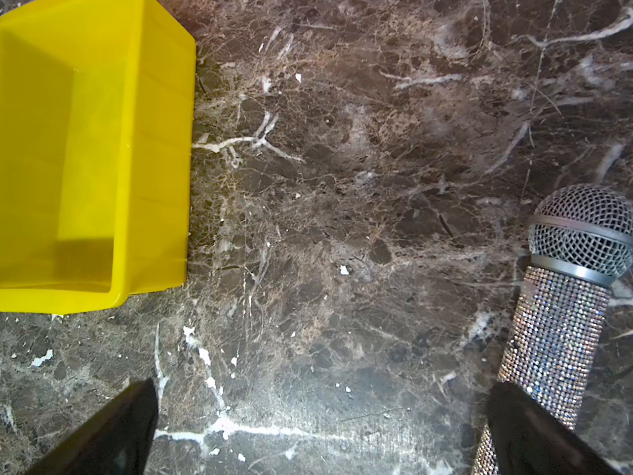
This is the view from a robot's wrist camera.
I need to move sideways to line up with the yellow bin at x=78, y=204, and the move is twenty-three centimetres left.
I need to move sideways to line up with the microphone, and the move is thirteen centimetres right.
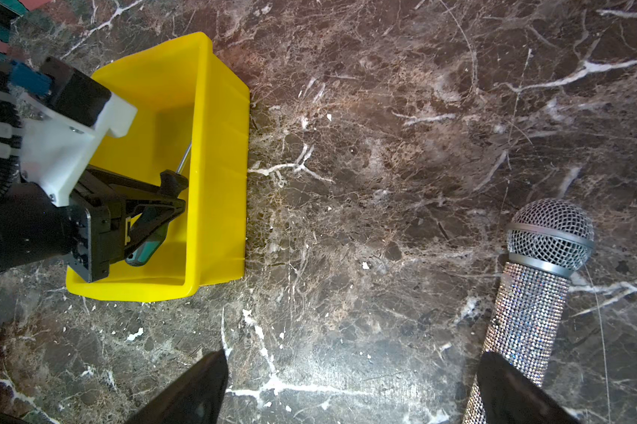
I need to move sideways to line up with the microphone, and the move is thirteen centimetres right.
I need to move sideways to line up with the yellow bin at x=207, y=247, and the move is thirteen centimetres left.
